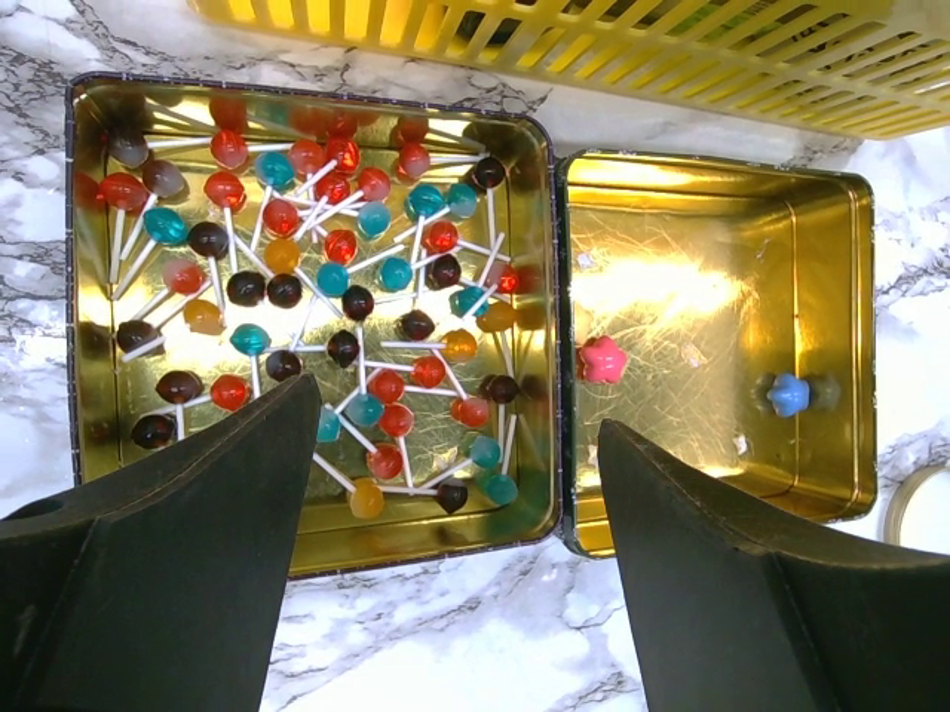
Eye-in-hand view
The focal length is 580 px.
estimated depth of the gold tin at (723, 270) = 0.319 metres
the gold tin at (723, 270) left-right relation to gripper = right
